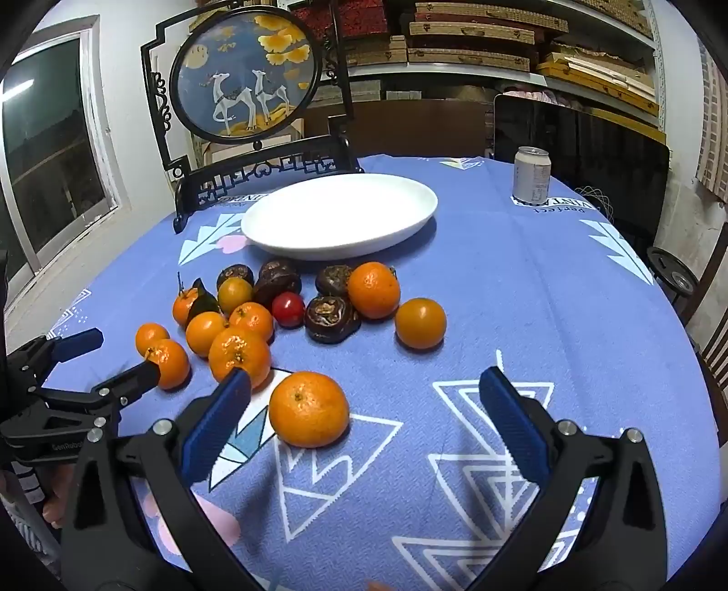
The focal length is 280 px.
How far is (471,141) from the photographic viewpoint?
1000 mm

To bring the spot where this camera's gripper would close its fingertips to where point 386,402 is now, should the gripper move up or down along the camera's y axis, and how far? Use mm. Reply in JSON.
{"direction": "down", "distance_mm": 36}

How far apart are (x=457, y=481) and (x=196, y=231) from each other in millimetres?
500

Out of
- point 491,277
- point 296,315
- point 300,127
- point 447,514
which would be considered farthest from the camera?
point 300,127

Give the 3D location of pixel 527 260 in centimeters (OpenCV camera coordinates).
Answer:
(18.0, -3.1, 27.0)

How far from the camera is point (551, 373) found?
162 mm

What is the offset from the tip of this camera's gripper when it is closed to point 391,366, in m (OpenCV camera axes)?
(0.018, 0.018, 0.062)

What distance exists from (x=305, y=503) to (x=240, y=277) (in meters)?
0.215

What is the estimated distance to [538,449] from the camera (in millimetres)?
58

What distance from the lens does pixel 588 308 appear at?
7.88 inches

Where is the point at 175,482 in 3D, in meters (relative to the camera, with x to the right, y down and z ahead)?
(-0.045, 0.046, 0.043)

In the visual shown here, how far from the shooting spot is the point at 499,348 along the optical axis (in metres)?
0.189

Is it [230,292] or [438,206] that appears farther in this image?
[438,206]

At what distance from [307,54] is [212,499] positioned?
2.100 feet

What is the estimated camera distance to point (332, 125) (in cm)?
49.7

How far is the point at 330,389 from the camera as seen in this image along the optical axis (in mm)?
144

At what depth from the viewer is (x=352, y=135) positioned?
1.124 meters

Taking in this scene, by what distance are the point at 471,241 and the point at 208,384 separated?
1.002ft

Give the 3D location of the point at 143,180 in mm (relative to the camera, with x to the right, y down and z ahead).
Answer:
(-1106, -543, 996)

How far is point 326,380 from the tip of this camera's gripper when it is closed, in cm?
3.3

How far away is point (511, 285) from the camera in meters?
0.241

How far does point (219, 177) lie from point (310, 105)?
0.900m

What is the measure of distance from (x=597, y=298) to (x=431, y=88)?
1.189 meters

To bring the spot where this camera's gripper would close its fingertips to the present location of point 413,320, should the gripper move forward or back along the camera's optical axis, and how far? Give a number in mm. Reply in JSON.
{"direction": "forward", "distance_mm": 58}

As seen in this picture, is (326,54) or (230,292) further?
(326,54)

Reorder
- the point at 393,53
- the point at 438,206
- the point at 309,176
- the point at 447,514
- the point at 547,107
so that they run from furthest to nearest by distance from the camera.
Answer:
the point at 393,53 → the point at 547,107 → the point at 309,176 → the point at 438,206 → the point at 447,514
